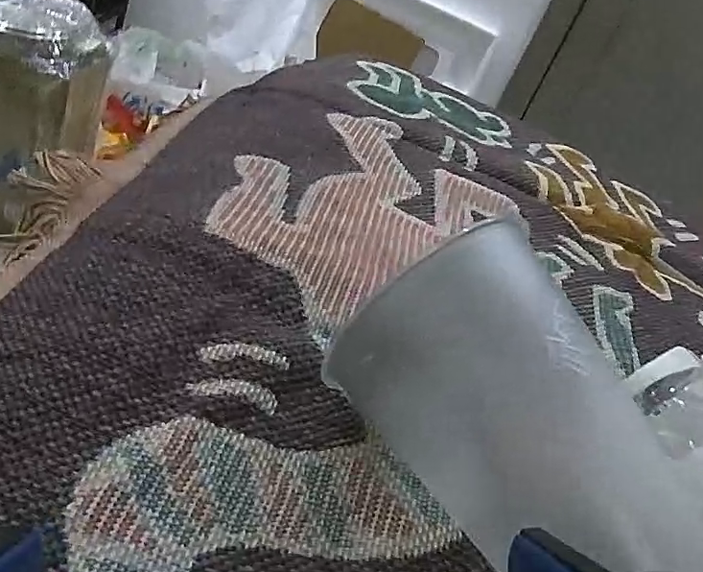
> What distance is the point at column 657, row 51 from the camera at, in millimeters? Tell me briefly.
From the viewpoint of this photo, the point at column 657, row 51 is 1587 millimeters away.
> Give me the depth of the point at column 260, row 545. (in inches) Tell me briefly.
In camera coordinates, the point at column 260, row 545 has a depth of 7.7 inches.
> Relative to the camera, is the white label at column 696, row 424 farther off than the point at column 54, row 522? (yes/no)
Yes
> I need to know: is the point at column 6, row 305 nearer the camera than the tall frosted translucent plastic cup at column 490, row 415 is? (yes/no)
No
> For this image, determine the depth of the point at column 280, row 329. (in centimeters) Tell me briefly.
In camera coordinates, the point at column 280, row 329 has a depth of 26.3 centimeters.
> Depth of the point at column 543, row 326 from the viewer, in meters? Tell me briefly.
From the lens, the point at column 543, row 326 is about 0.205 meters away.
